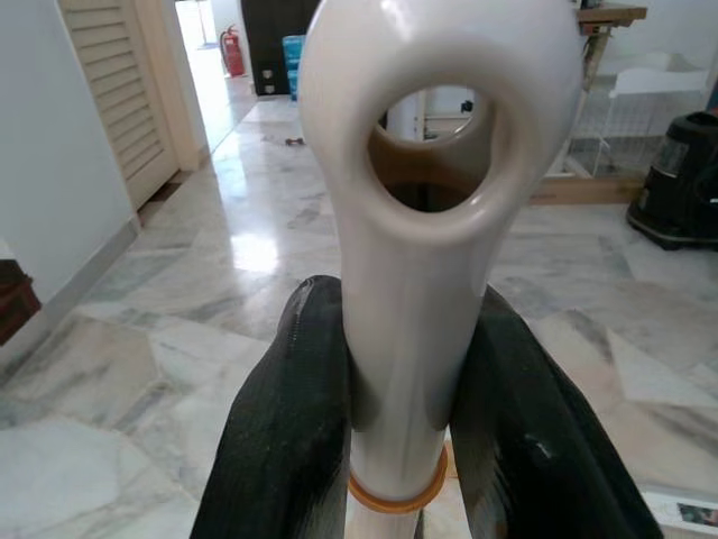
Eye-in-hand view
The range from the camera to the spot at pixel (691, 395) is 105.3 cm.
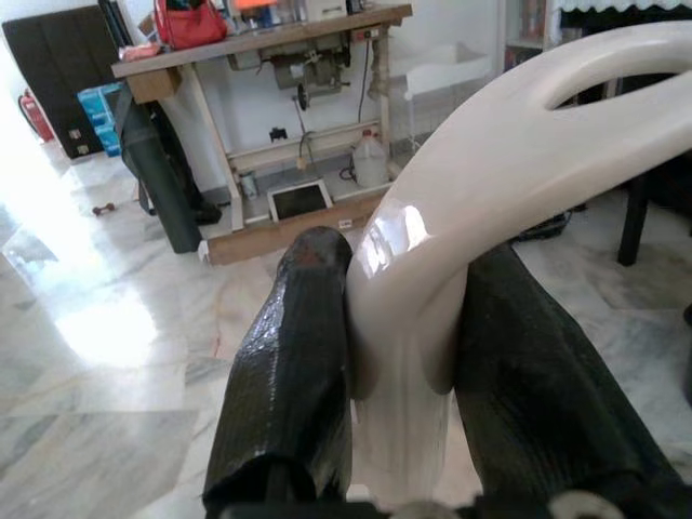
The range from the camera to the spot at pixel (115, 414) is 109.8 cm.
